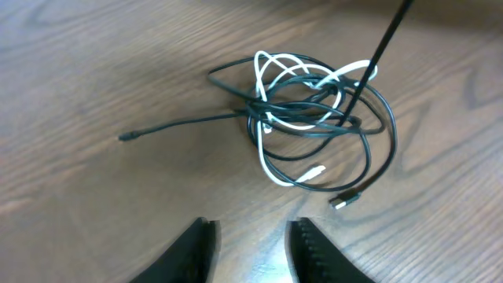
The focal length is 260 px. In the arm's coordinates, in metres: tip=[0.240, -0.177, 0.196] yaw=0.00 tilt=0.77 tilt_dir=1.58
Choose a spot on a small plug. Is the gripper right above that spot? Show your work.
Small plug: at (348, 196)
Where the gripper would land: (254, 227)
Gap right in the image ≈ 0.109 m
Gap up in the image ≈ 0.034 m
Image right, in the arm's axes = (cos(yaw), sin(yaw)) = (cos(0.00), sin(0.00)) = (1.000, 0.000)
Image up, in the arm's axes = (-sin(yaw), cos(yaw)) = (0.000, 1.000)
Move = gap right × image right + gap up × image up = 0.109 × (1.000, 0.000) + 0.034 × (0.000, 1.000) = (0.109, 0.034) m
New position = tip + move = (0.240, -0.177) + (0.109, 0.034) = (0.349, -0.143) m
Distance to move = √(0.109² + 0.034²) = 0.114 m
Lined up (within 0.02 m)? 0.114 ≥ 0.02, so no
